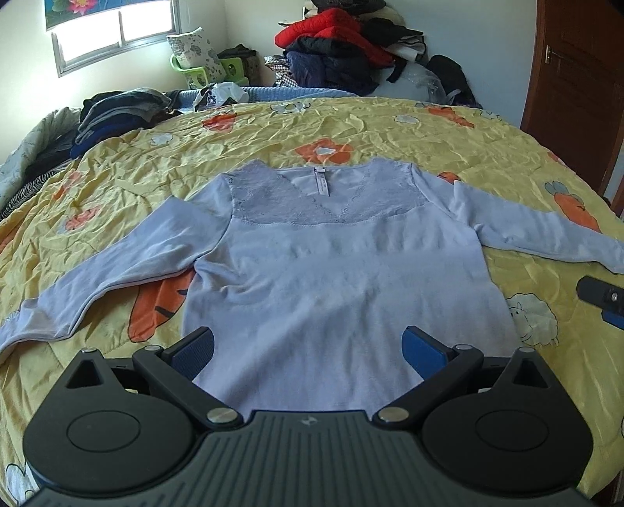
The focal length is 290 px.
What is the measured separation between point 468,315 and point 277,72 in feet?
5.969

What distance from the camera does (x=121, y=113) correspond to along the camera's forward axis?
0.605 metres

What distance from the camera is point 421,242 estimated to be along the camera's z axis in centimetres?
29.8

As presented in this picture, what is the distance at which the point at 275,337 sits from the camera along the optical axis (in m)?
0.220

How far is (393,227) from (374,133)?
29.6 cm

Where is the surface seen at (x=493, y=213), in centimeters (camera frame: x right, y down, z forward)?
(25.0, -6.3, 33.6)

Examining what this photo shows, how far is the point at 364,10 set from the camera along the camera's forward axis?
1258 mm

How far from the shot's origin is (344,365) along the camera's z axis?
20.4cm

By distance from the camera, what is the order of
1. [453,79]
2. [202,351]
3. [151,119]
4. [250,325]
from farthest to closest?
1. [453,79]
2. [151,119]
3. [250,325]
4. [202,351]

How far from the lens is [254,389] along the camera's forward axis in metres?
0.193

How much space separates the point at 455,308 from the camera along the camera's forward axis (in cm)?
23.4

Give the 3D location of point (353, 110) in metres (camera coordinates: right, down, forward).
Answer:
(0.109, -0.363, 0.642)

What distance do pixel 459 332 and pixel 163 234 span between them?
324 mm

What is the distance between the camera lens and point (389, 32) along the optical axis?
1.312 meters

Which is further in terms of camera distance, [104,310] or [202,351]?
[104,310]

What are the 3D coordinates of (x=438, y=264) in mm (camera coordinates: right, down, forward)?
(130, 5, 273)

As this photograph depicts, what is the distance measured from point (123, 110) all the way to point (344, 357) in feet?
2.690

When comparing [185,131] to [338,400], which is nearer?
[338,400]

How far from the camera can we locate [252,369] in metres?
0.201

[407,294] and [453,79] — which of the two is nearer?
[407,294]

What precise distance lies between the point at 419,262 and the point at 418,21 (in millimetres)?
2161

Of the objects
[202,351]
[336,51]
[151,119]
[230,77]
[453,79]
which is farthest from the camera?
[230,77]

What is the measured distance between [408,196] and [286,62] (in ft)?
5.024
